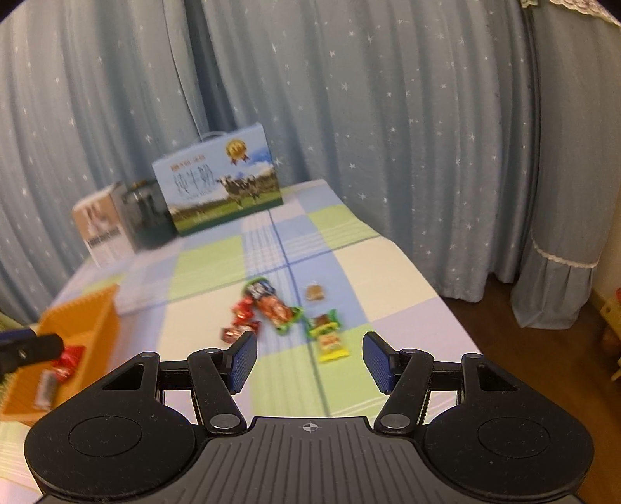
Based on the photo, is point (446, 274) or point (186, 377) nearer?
point (186, 377)

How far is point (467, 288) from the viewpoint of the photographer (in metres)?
1.245

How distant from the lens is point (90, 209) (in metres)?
0.580

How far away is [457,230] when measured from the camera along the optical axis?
1.116 m

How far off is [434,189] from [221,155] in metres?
0.836

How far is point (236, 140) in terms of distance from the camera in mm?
604

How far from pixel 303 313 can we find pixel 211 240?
1.141 feet

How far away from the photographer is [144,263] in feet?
2.010

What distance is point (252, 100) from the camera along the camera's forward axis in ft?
2.383

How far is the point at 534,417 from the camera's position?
47 mm

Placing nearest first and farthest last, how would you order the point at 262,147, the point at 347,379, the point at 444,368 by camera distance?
1. the point at 444,368
2. the point at 347,379
3. the point at 262,147

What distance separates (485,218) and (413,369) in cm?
118.4

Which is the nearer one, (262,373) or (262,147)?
(262,373)

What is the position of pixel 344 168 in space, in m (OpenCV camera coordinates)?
(0.113, -0.323, 0.904)

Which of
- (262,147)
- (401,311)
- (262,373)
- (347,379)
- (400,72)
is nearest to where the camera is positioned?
(347,379)

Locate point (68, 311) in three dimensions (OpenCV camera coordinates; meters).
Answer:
(-0.463, 0.083, 0.409)

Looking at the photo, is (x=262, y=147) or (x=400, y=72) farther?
(x=400, y=72)

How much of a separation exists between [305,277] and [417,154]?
80.0cm

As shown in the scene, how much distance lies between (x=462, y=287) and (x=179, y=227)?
1218mm

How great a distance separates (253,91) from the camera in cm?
71.7

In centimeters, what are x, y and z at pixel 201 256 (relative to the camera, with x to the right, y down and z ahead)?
(-22.5, -2.4, 57.6)

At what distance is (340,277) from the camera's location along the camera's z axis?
42.9cm

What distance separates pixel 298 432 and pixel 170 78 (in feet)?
2.820
